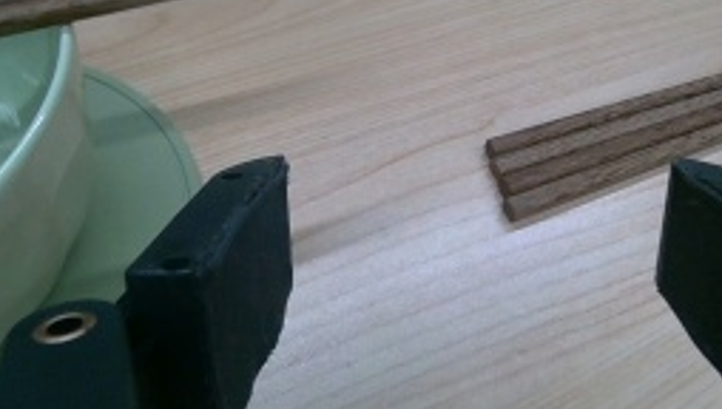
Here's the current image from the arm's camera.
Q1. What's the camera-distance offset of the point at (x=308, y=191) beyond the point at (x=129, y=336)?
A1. 12.5 cm

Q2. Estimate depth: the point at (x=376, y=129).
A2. 21.0 cm

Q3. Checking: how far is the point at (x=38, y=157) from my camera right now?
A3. 11.6 cm

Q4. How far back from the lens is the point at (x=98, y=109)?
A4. 20.6 cm

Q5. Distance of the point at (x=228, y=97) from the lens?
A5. 21.7 cm

